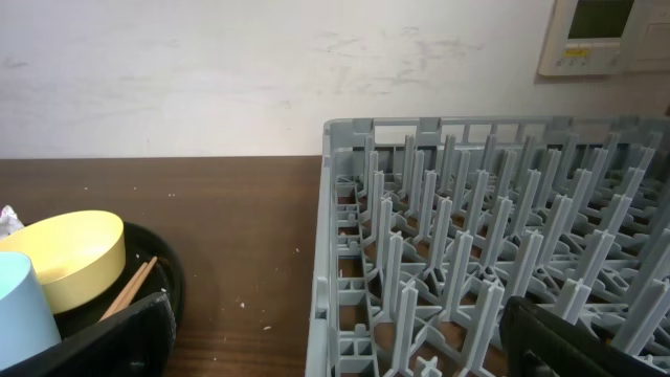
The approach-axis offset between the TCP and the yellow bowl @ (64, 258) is 22.7 centimeters.
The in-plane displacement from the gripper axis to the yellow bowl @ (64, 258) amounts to 29.2 centimeters to the left and 15.1 centimeters down.
